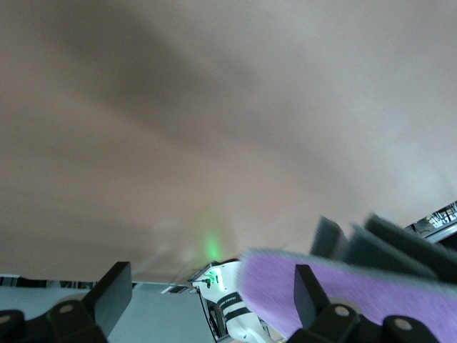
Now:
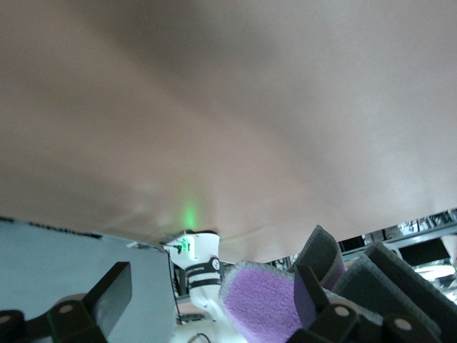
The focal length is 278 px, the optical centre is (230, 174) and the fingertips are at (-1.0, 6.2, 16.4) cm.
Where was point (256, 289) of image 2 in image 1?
[267, 273]
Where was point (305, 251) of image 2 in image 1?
[314, 242]
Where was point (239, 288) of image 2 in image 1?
[252, 276]
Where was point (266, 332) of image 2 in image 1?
[283, 310]
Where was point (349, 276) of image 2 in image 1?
[349, 248]
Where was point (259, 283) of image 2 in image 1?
[269, 267]
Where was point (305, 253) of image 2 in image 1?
[314, 244]
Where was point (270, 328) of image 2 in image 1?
[286, 306]
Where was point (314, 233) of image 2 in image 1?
[319, 224]
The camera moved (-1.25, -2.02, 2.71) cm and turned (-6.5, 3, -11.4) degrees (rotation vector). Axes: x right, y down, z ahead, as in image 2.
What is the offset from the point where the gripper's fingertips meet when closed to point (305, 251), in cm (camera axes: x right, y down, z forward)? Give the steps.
Same point in image 1: (314, 242)
Lens distortion: small
Without the rotation = (314, 242) rotated by (6.5, -3, 11.4) degrees = (285, 222)
Parallax in y = 222 - 251 = -29 px
Pixels from centre = 222 - 174 = 48 px
Depth = (focal length · move down - pixels from centre · move ahead) / parallax = (278 · (-2.02) - 48 · 2.71) / (-29) = (-561.56 - 130.08) / (-29) = -691.64 / (-29) = 23.8 cm
Right of the camera = (x - centre x) · depth / focal length = (305 - 230) · 23.8 / 278 = 6.4 cm
Down from the camera = (y - centre y) · depth / focal length = (251 - 174) · 23.8 / 278 = 6.6 cm
From the fingertips = (right, down, depth) - fingertips = (6.4, 6.6, 23.8) - (-1.0, 6.2, 16.4) = (7.4, 0.4, 7.4) cm
Between the fingers? no
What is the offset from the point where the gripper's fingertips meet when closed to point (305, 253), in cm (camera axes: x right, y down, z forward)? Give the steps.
Same point in image 1: (314, 244)
Lens distortion: small
Without the rotation = (314, 244) rotated by (6.5, -3, 11.4) degrees = (285, 224)
Parallax in y = 224 - 253 = -29 px
Pixels from centre = 224 - 174 = 50 px
Depth = (focal length · move down - pixels from centre · move ahead) / parallax = (278 · (-2.02) - 50 · 2.71) / (-29) = (-561.56 - 135.5) / (-29) = -697.06 / (-29) = 24.0 cm
Right of the camera = (x - centre x) · depth / focal length = (305 - 230) · 24.0 / 278 = 6.5 cm
Down from the camera = (y - centre y) · depth / focal length = (253 - 174) · 24.0 / 278 = 6.8 cm
From the fingertips = (right, down, depth) - fingertips = (6.5, 6.8, 24.0) - (-1.0, 6.2, 16.4) = (7.5, 0.6, 7.6) cm
Between the fingers? no
